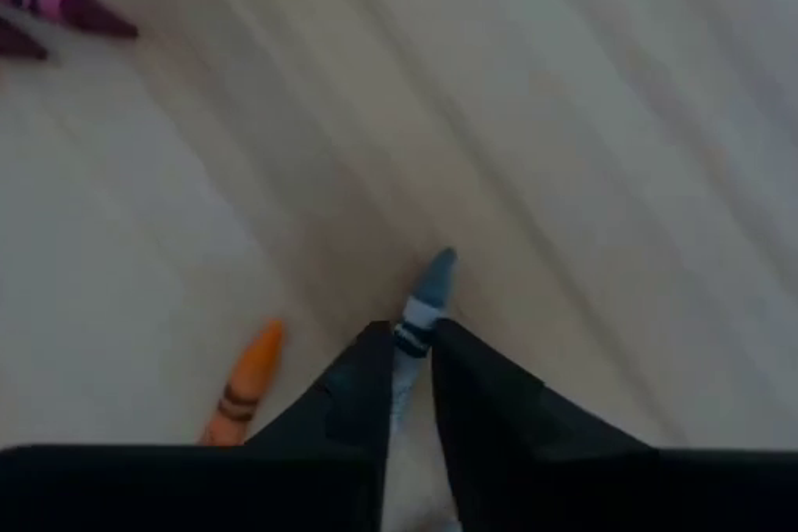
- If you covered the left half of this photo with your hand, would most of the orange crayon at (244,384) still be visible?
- No
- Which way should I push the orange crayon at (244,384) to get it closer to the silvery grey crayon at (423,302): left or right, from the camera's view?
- Right
